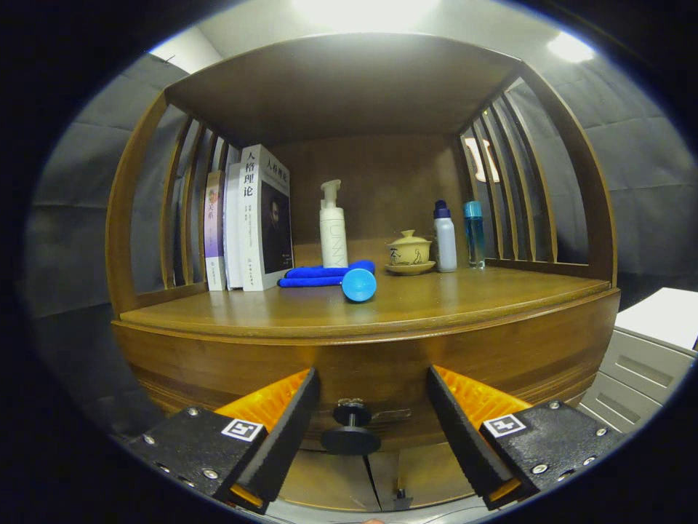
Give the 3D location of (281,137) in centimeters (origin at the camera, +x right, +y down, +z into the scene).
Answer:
(-16.2, -33.0, 46.3)

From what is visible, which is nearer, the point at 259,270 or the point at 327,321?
the point at 327,321

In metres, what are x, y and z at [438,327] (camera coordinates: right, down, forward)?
(0.059, 0.049, 0.143)

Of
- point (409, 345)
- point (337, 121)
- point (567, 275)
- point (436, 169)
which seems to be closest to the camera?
point (409, 345)

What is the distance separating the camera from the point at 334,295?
0.865ft

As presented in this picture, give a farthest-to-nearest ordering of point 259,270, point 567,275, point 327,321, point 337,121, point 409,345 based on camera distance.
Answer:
point 337,121
point 259,270
point 567,275
point 327,321
point 409,345

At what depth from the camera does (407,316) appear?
15.7 centimetres

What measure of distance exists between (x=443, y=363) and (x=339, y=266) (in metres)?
0.284

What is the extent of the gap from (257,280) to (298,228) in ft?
0.669

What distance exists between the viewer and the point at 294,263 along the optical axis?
0.508 metres

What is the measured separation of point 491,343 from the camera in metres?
0.132

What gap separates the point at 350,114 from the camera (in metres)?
0.390

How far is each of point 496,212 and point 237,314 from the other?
44.2 cm

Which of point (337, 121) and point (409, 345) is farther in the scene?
point (337, 121)

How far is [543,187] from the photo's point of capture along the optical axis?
22.4 centimetres

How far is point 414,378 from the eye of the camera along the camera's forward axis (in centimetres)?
13.6

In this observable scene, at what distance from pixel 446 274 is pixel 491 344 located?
23.0cm

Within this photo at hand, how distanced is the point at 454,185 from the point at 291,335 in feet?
1.654

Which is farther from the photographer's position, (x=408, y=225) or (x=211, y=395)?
(x=408, y=225)

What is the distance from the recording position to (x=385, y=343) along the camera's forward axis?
0.138 metres

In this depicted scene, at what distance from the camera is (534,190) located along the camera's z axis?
0.252 m

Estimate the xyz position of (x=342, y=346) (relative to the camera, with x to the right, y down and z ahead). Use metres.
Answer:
(-0.005, 0.060, 0.140)

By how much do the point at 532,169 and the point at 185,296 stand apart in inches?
22.09
